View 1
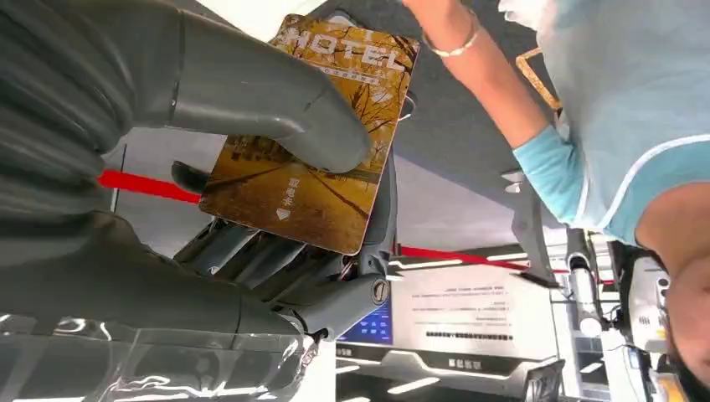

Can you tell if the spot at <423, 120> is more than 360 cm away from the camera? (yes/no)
no

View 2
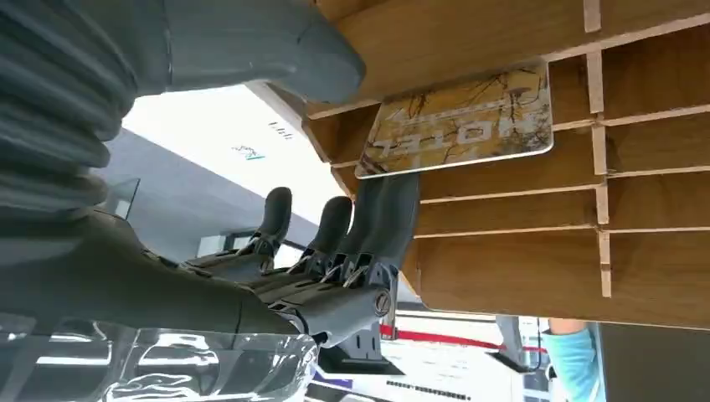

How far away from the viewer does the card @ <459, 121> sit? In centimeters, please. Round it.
It's 11 cm away.

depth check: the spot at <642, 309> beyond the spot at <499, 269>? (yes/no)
no

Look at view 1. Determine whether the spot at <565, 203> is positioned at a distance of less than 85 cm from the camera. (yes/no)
yes

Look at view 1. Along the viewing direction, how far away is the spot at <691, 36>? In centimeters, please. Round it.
The depth is 48 cm.

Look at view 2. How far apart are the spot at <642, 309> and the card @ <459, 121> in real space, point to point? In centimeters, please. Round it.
About 14 cm.

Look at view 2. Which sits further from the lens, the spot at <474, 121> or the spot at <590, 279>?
The farther one is the spot at <590, 279>.

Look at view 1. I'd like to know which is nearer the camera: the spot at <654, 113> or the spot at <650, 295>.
I'd say the spot at <654, 113>.

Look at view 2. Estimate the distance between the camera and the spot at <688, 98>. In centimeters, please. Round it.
10 cm or so.

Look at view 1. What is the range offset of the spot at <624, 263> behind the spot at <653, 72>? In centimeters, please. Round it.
by 115 cm

